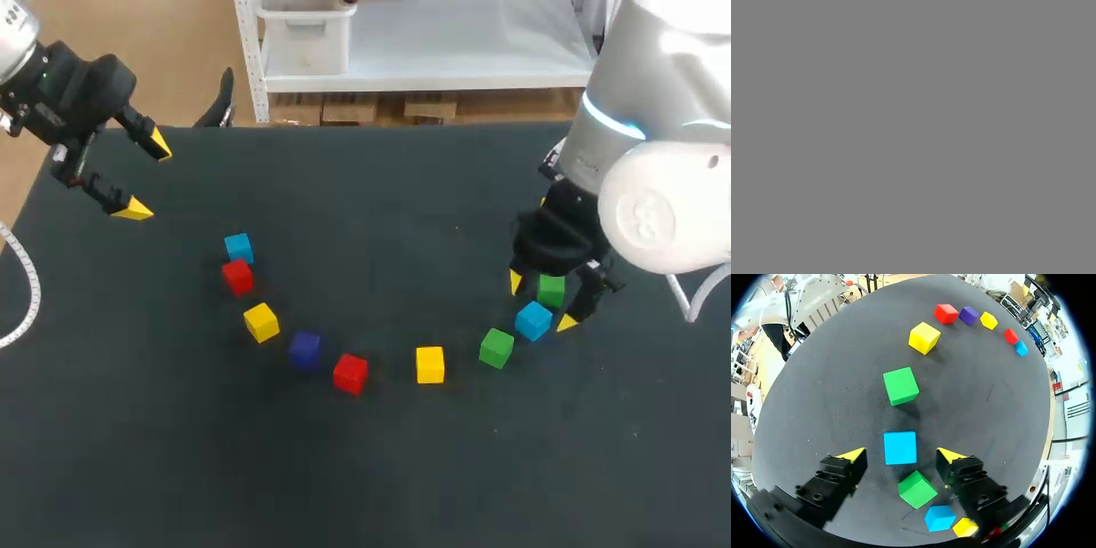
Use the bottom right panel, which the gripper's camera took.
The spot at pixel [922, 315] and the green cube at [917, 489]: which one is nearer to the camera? the green cube at [917, 489]
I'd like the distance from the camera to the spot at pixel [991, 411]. 15 cm
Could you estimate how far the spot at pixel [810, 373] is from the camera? 14 cm
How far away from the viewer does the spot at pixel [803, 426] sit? 13 cm
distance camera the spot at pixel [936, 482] 13 cm
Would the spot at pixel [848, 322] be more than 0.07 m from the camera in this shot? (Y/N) Y
